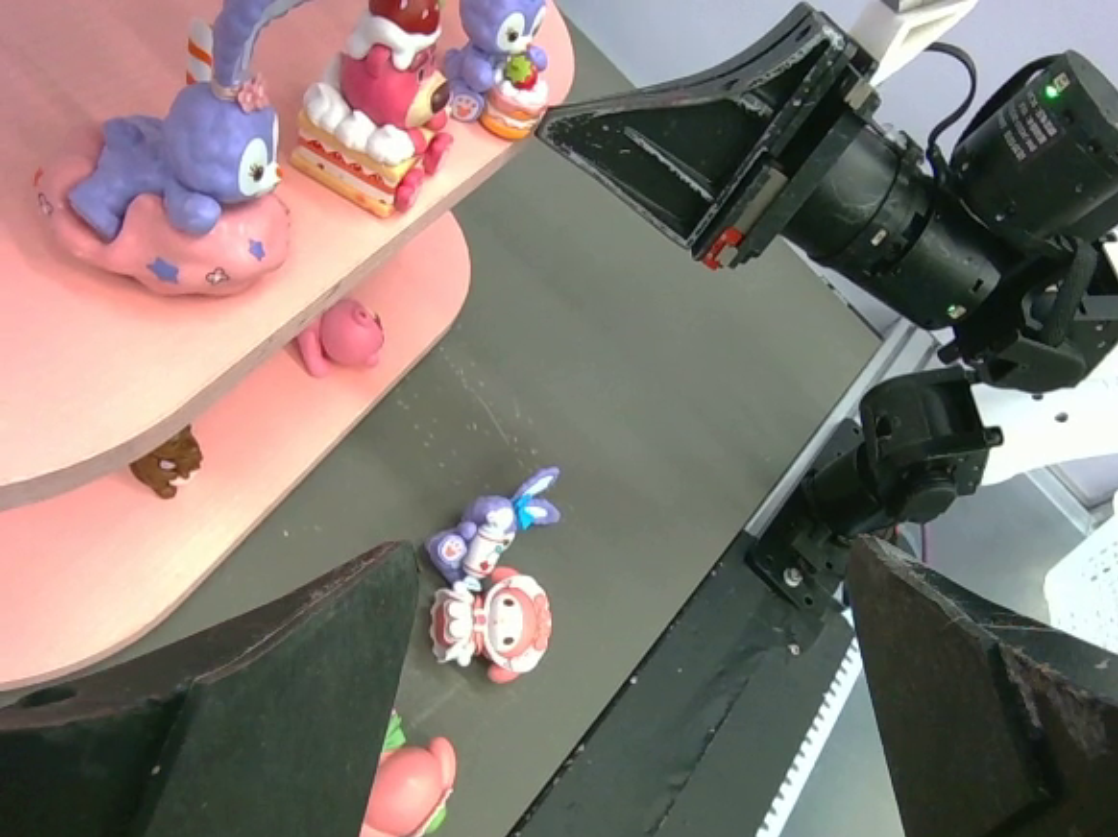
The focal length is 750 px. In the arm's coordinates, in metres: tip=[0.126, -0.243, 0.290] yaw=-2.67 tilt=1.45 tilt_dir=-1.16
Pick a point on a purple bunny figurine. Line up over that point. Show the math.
Purple bunny figurine: at (206, 158)
Spot straight below the gripper: (363, 777)
Error right in the image ≈ -0.104 m
Error up in the image ≈ 0.101 m
Image right, in the arm's axes = (cos(yaw), sin(yaw)) = (cos(-2.67), sin(-2.67)) = (-0.891, -0.454)
Image up, in the arm's axes = (-sin(yaw), cos(yaw)) = (0.454, -0.891)
Move = error right × image right + error up × image up = -0.104 × (-0.891, -0.454) + 0.101 × (0.454, -0.891) = (0.139, -0.043) m
New position = tip + move = (0.126, -0.243) + (0.139, -0.043) = (0.265, -0.286) m
Distance to move = √(0.139² + (-0.043)²) = 0.145 m
Already lined up (within 0.02 m)? 0.145 ≥ 0.02, so no
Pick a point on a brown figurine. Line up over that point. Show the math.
Brown figurine: at (173, 461)
Spot straight below the gripper: (363, 777)
Error right in the image ≈ -0.115 m
Error up in the image ≈ 0.113 m
Image right, in the arm's axes = (cos(yaw), sin(yaw)) = (cos(-2.67), sin(-2.67)) = (-0.891, -0.454)
Image up, in the arm's axes = (-sin(yaw), cos(yaw)) = (0.454, -0.891)
Move = error right × image right + error up × image up = -0.115 × (-0.891, -0.454) + 0.113 × (0.454, -0.891) = (0.154, -0.048) m
New position = tip + move = (0.126, -0.243) + (0.154, -0.048) = (0.280, -0.291) m
Distance to move = √(0.154² + (-0.048)²) = 0.161 m
Already lined up (within 0.02 m)? 0.161 ≥ 0.02, so no
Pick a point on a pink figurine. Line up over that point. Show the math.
Pink figurine: at (342, 336)
Spot straight below the gripper: (363, 777)
Error right in the image ≈ -0.061 m
Error up in the image ≈ 0.204 m
Image right, in the arm's axes = (cos(yaw), sin(yaw)) = (cos(-2.67), sin(-2.67)) = (-0.891, -0.454)
Image up, in the arm's axes = (-sin(yaw), cos(yaw)) = (0.454, -0.891)
Move = error right × image right + error up × image up = -0.061 × (-0.891, -0.454) + 0.204 × (0.454, -0.891) = (0.147, -0.154) m
New position = tip + move = (0.126, -0.243) + (0.147, -0.154) = (0.273, -0.397) m
Distance to move = √(0.147² + (-0.154)²) = 0.213 m
Already lined up (within 0.02 m)? 0.213 ≥ 0.02, so no
